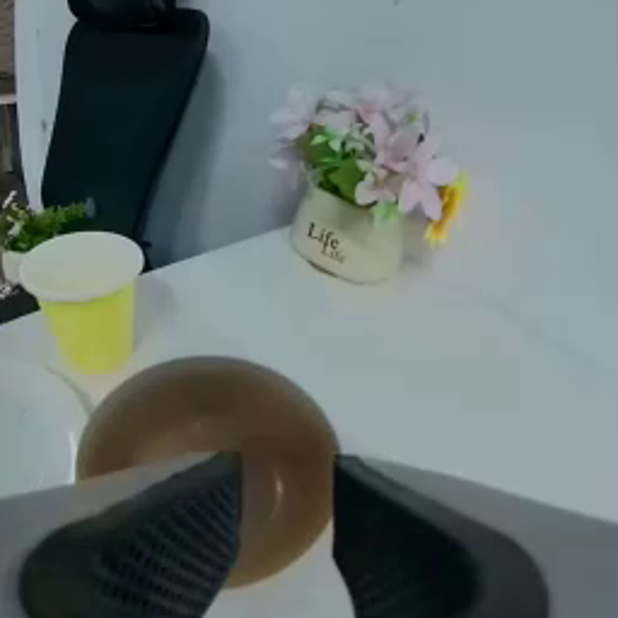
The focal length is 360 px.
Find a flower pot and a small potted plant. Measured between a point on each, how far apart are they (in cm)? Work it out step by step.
Flower pot: at (360, 245), depth ≈ 35.7 cm
Small potted plant: at (370, 160), depth ≈ 29.2 cm
Gap in the image plane ≈ 6.5 cm
Depth gap = 35.7 − 29.2 = 6.5 cm
Straight-line distance = √(gap in the image plane² + depth gap²) = √(6.5² + 6.5²) = 9.2 cm
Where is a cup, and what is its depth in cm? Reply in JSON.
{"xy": [80, 278], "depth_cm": 22.0}
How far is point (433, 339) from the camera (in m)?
0.324
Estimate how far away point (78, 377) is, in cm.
22.4
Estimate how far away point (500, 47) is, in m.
0.293
